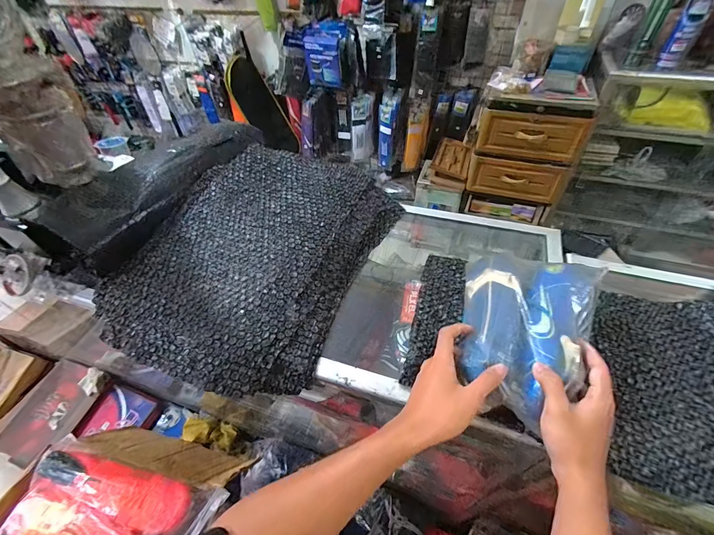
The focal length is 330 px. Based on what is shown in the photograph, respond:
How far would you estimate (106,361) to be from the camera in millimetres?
1154

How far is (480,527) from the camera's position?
43.02 inches

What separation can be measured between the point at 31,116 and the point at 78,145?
0.453 feet

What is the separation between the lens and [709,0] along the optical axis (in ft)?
3.673

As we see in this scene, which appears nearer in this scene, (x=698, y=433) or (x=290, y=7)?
(x=698, y=433)

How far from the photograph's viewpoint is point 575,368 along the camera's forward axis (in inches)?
15.81

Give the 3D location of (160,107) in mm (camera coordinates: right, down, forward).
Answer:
(-1355, -1102, 2276)

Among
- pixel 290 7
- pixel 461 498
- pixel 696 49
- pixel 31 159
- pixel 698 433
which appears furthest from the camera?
pixel 290 7

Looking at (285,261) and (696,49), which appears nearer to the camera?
(285,261)

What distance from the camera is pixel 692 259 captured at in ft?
5.268

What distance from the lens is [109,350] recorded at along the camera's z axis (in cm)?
116.7

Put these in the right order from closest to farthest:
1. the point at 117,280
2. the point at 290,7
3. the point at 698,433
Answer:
1. the point at 698,433
2. the point at 117,280
3. the point at 290,7

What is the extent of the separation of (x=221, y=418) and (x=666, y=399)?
1155 millimetres

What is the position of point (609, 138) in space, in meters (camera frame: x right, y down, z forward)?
(1.128, -0.578, 1.473)

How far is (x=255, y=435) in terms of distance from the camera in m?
1.090

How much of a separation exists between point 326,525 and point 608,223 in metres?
1.969

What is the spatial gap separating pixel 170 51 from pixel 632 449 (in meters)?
2.884

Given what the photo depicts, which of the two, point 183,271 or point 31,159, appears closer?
point 183,271

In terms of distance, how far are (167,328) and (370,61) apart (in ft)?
5.714

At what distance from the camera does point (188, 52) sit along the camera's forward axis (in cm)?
211.3

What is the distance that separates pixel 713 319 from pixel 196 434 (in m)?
1.290

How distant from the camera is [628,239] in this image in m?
1.710

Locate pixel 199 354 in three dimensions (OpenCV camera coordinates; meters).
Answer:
(-0.233, 0.129, 0.489)
